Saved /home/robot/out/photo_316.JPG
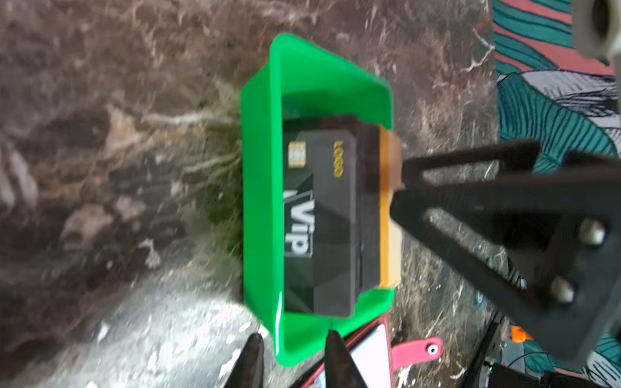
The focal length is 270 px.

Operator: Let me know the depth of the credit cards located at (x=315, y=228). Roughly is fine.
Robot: ~135 mm
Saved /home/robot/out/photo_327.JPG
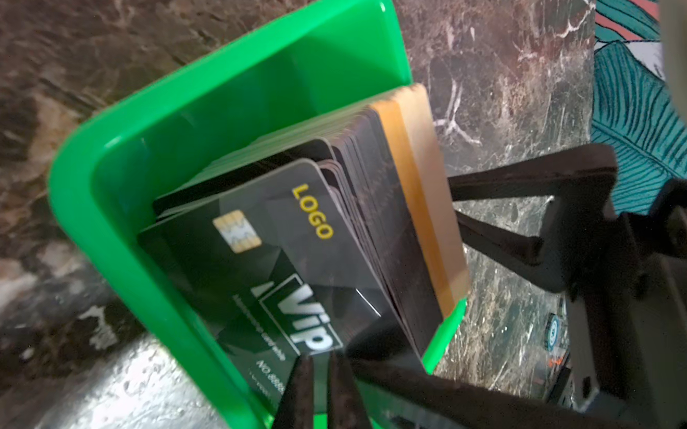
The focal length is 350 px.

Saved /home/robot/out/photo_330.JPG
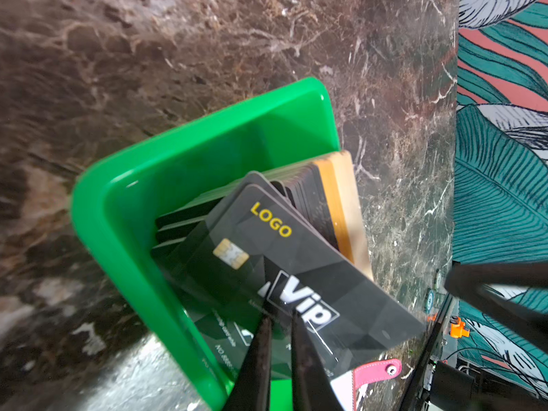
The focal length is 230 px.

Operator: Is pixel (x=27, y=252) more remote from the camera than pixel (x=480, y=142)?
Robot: No
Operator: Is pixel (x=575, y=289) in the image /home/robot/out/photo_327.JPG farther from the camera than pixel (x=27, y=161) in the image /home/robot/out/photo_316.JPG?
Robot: Yes
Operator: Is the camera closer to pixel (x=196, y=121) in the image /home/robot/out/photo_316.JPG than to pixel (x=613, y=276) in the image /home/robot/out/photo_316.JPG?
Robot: No
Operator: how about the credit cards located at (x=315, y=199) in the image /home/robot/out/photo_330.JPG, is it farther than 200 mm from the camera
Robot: No
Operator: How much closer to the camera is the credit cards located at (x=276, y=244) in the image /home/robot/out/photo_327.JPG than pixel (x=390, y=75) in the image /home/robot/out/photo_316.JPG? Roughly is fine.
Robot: 162 mm
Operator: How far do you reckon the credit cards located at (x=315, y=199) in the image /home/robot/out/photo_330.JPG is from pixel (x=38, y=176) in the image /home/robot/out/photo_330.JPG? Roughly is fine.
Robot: ~91 mm
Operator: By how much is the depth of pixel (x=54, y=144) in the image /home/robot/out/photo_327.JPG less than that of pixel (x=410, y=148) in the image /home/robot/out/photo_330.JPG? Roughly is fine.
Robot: 207 mm
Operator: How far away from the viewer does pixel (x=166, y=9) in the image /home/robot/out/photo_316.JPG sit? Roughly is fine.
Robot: ~116 mm
